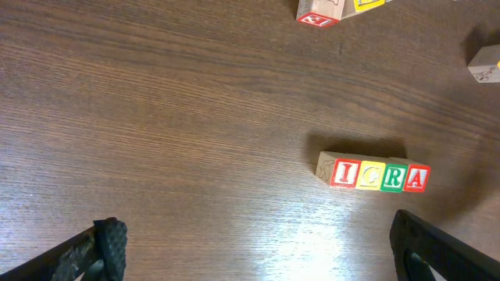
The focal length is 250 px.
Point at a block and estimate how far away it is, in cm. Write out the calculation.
Position in the image: (320, 12)
Opposite edges: (297, 13), (341, 13)
Size in pixels = 341 - 297 = 44 px
True size ≈ 3.9 cm
Distance = focal length × true size / size in pixels = 250 × 3.9 / 44 = 22.2 cm
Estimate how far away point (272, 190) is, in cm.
26.7
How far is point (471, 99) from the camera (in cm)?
31.0
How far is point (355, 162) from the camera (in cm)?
24.9
